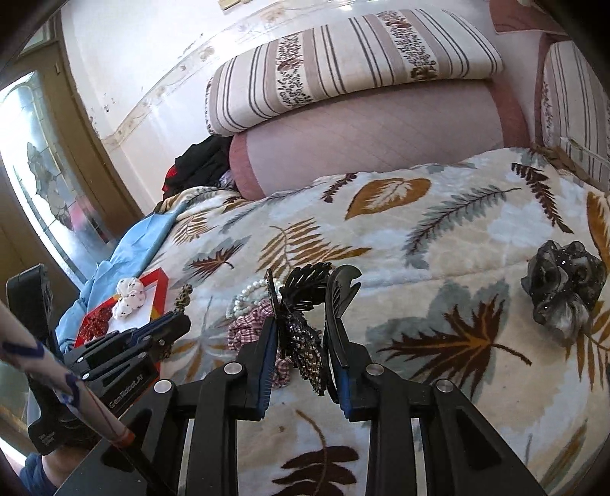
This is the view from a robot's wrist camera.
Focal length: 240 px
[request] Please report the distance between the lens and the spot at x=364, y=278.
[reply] 245 mm
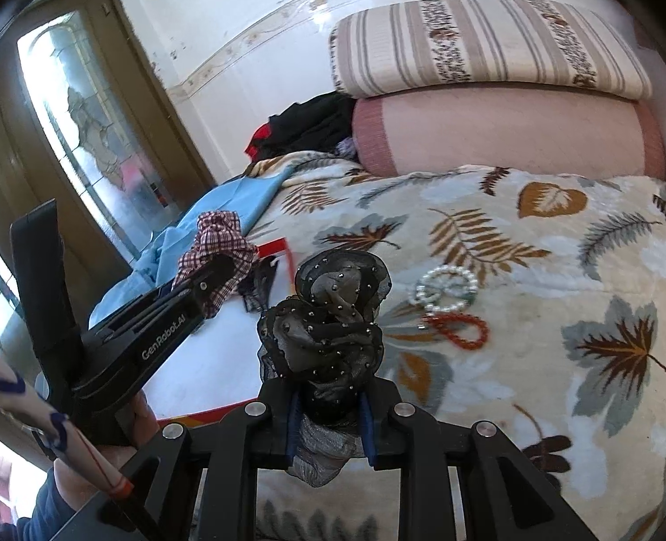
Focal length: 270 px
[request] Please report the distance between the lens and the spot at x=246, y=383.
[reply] 255 mm
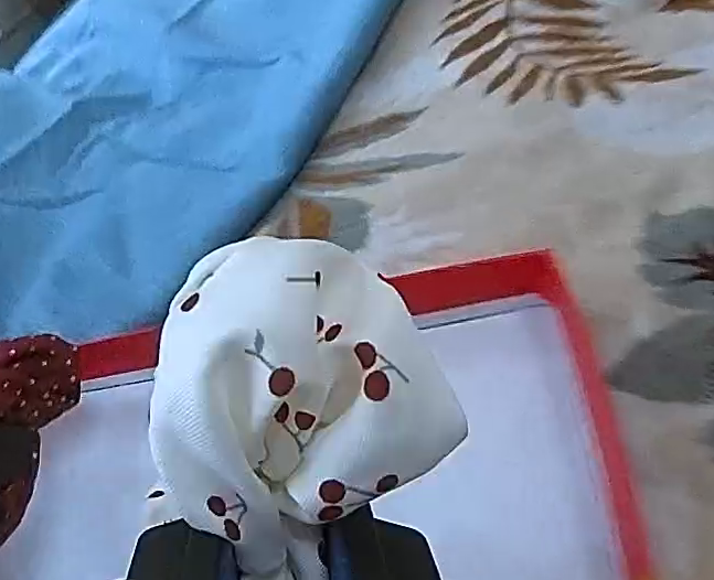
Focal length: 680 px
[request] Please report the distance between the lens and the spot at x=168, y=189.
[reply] 364 mm
